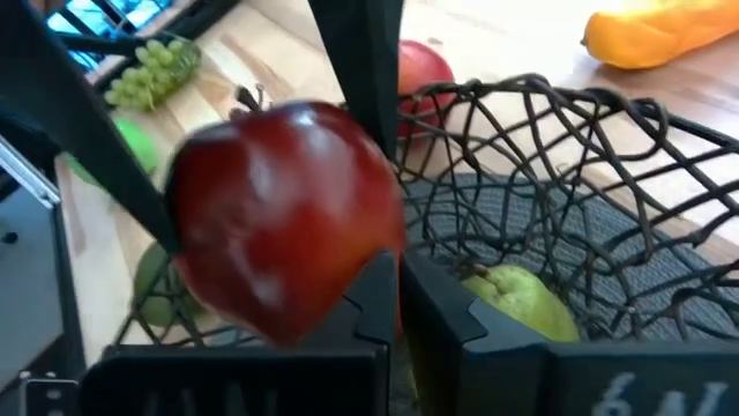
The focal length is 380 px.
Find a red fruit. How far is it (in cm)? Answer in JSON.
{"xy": [283, 190], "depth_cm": 10.0}
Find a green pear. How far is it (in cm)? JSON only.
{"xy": [509, 287], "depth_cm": 12.9}
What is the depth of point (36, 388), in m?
0.292
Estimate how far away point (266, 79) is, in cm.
46.4
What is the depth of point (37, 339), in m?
1.755
